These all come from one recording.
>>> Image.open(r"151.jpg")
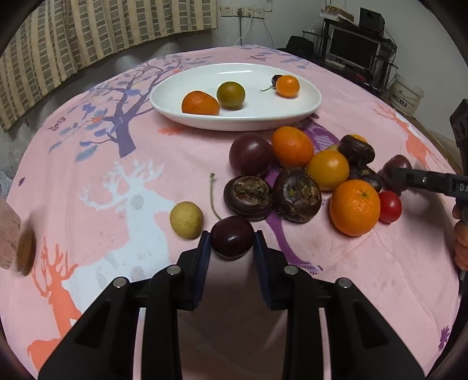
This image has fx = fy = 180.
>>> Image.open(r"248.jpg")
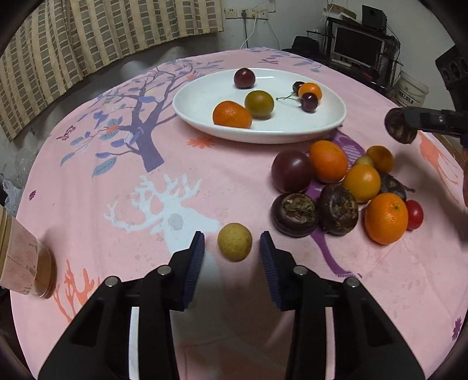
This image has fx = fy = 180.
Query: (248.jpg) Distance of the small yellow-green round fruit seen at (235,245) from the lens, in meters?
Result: 0.115 m
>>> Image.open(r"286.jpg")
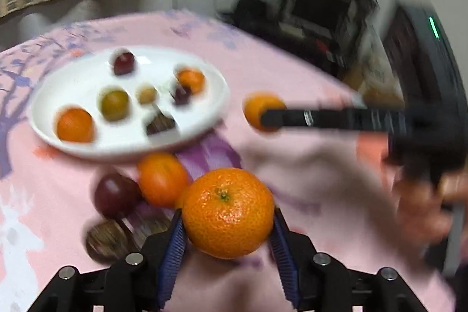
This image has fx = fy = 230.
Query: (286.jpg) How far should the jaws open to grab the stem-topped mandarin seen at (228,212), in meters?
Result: 0.046 m
